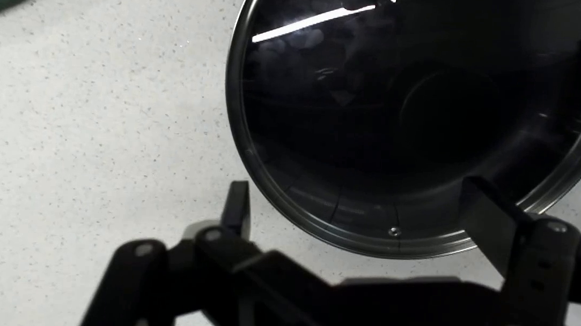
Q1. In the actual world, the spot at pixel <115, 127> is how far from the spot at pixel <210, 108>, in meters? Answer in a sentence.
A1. In the real scene, the spot at pixel <115, 127> and the spot at pixel <210, 108> are separated by 0.091 m, point to point.

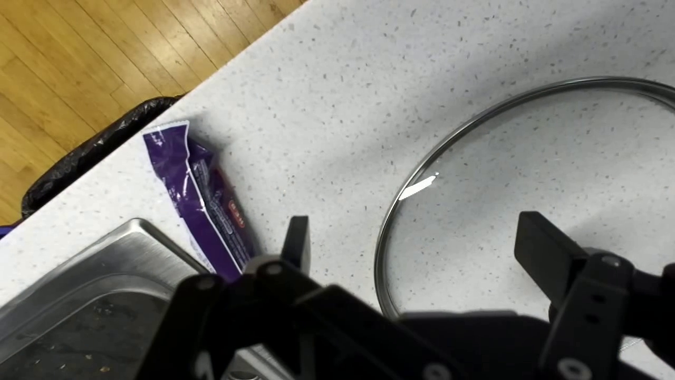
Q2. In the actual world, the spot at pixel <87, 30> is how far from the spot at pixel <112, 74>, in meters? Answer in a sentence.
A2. In the real scene, the spot at pixel <87, 30> and the spot at pixel <112, 74> are separated by 0.120 m, point to point.

